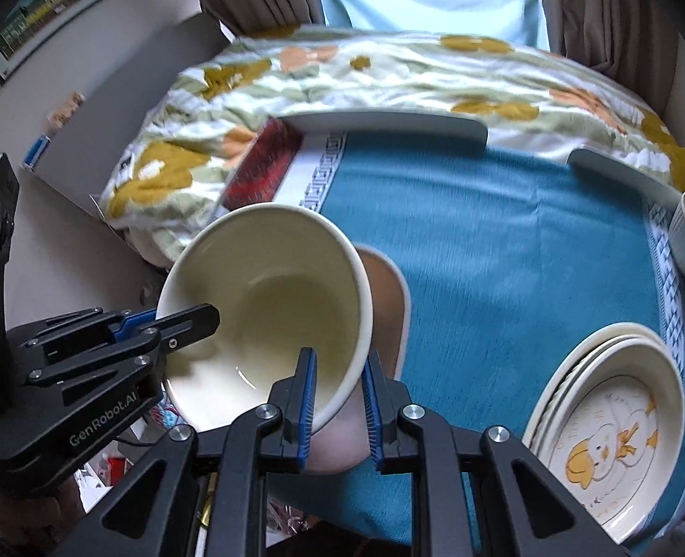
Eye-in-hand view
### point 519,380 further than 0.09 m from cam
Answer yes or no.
yes

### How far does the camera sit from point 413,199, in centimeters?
about 25.1 cm

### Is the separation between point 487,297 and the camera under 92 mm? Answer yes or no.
no

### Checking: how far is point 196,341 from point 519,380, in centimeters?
about 21.2 cm

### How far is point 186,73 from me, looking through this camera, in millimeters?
about 682 mm

